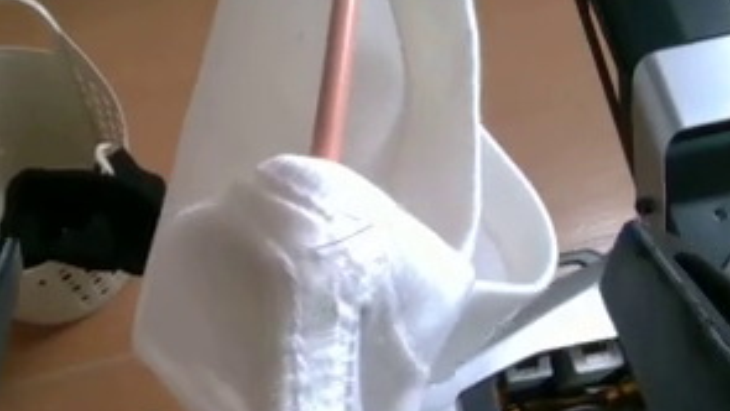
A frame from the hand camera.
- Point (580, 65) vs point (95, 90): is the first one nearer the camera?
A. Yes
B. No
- B.
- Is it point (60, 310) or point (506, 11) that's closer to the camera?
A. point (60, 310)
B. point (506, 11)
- A.
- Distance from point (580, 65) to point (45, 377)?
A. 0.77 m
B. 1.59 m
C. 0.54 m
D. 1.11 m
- D.
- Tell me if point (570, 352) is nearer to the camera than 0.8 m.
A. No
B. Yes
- A.
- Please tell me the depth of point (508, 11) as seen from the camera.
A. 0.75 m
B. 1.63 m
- B.
